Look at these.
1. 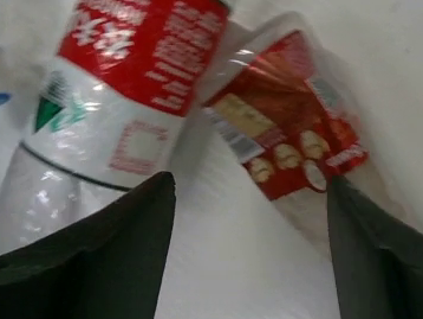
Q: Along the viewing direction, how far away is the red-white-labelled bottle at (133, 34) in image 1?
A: About 18.0 cm.
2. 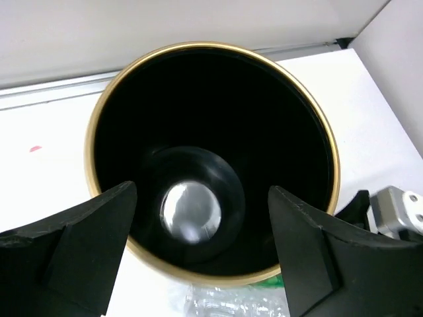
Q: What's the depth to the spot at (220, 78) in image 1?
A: I'd say 17.5 cm.
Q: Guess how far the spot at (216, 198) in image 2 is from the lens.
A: It's about 44.0 cm away.
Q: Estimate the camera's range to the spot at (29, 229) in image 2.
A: About 8.0 cm from the camera.
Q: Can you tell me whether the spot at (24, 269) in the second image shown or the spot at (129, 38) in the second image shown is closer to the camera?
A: The spot at (24, 269) in the second image shown, I think.
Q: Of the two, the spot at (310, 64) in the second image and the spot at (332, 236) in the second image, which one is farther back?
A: The spot at (310, 64) in the second image is further.
